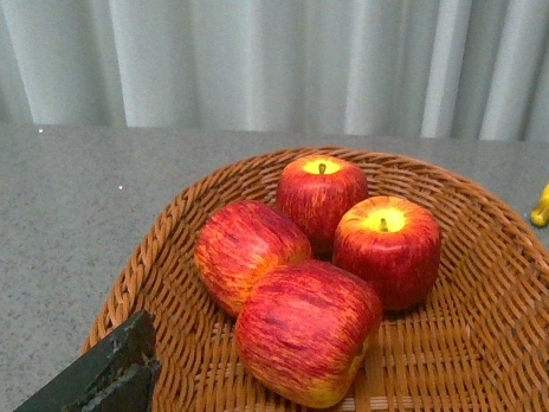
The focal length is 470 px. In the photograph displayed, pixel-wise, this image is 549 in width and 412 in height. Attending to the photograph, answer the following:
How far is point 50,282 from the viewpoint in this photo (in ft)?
1.173

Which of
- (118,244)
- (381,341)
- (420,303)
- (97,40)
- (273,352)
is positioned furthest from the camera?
(97,40)

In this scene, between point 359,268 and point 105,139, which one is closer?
point 359,268

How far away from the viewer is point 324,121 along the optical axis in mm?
654

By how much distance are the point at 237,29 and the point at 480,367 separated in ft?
1.569

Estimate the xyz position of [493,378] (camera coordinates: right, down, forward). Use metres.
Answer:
(0.120, 0.094, 0.248)

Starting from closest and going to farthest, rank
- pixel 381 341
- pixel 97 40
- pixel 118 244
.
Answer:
pixel 381 341 → pixel 118 244 → pixel 97 40

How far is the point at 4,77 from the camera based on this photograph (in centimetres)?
67.5

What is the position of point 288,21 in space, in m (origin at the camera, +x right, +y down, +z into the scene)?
(0.017, -0.227, 0.588)

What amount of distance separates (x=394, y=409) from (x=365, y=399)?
0.052ft

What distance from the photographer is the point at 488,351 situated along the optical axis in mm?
262

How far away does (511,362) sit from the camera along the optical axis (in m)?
0.242

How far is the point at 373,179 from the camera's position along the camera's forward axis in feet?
1.285

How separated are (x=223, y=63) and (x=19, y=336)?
1.404ft

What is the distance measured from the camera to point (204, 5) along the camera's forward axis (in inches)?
23.58

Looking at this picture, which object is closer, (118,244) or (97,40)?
(118,244)

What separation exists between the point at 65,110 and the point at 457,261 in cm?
55.4

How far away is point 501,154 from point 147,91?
1.503ft

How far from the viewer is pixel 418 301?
0.961ft

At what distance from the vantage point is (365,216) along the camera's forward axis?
0.291m

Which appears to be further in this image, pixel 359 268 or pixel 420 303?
pixel 420 303

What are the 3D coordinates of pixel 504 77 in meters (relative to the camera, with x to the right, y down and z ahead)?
(0.289, -0.161, 0.577)

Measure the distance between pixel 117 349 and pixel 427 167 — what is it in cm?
32.7
